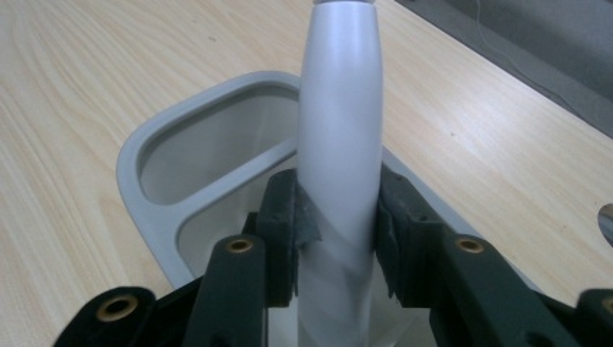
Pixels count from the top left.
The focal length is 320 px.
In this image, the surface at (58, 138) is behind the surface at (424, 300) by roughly 15.3 centimetres.
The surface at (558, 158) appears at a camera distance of 26.0 centimetres.
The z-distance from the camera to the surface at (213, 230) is 9.1 centimetres.
